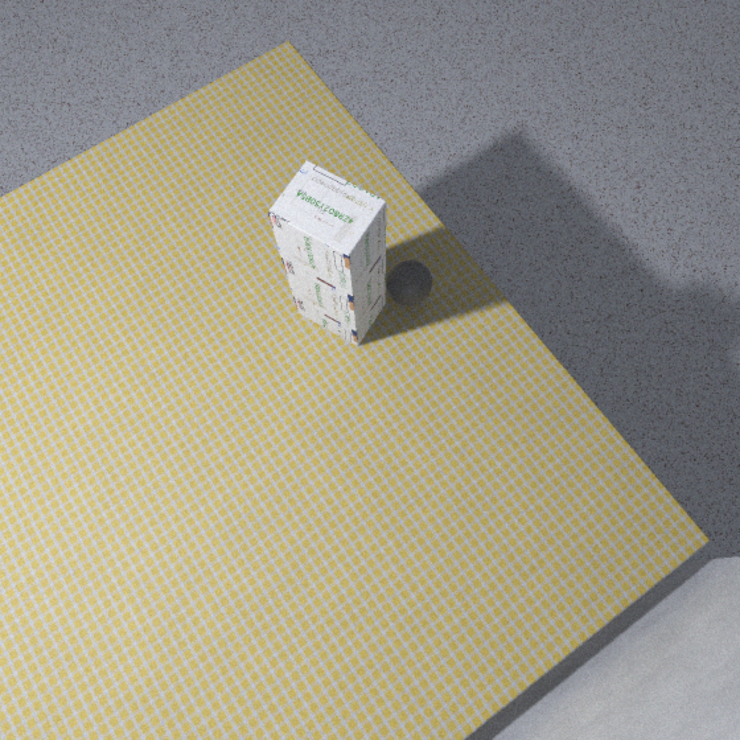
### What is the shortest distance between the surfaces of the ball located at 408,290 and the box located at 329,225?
Approximately 0.5 centimetres.

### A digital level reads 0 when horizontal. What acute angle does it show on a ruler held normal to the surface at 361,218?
Approximately 90°.

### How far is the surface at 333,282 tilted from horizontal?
Approximately 90°.

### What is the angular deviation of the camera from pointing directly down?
Approximately 19°.

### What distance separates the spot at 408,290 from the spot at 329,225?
Approximately 20.4 centimetres.

